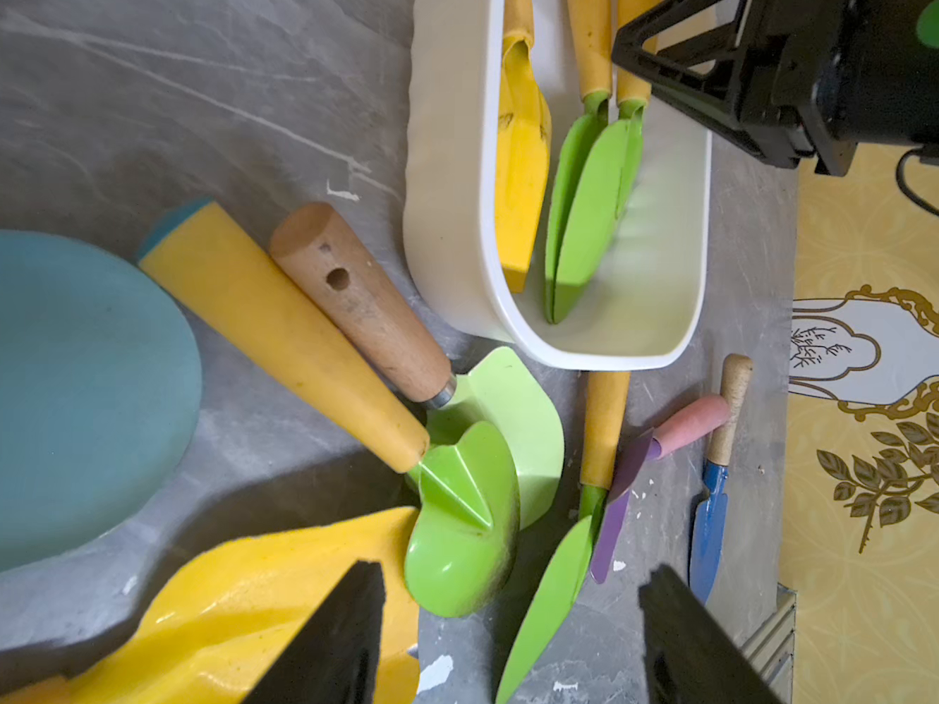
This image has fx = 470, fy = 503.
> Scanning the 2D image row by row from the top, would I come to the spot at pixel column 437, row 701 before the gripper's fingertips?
No.
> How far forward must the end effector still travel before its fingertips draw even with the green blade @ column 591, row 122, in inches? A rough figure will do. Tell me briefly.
7 in more.
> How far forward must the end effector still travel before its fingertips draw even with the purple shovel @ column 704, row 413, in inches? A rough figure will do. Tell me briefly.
9 in more.
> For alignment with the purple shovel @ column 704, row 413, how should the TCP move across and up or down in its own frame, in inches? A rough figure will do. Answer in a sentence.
The gripper should go 6 in right and 5 in down.
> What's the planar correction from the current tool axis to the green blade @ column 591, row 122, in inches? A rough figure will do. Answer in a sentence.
The in-plane displacement from the gripper axis to the green blade @ column 591, row 122 amounts to 2 in right and 3 in up.
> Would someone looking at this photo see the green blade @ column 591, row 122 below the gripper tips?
No.
